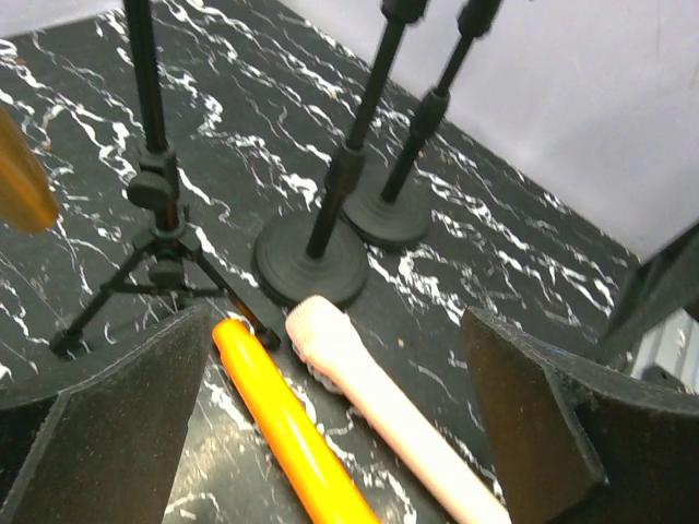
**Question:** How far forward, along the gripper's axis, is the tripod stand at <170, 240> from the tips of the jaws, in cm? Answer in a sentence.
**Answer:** The tripod stand at <170, 240> is 10.3 centimetres ahead.

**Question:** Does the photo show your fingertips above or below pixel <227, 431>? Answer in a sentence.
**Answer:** The fingertips appear above pixel <227, 431> in the photo.

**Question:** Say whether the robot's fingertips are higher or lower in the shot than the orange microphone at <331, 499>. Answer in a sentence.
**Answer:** In the shot, the robot's fingertips appear higher than the orange microphone at <331, 499>.

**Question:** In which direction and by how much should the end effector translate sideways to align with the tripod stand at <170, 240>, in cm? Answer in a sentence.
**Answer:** It comes to 10.6 centimetres left.

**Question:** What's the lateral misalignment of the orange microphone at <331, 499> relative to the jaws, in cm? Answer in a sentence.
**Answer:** That's 0.4 centimetres left.

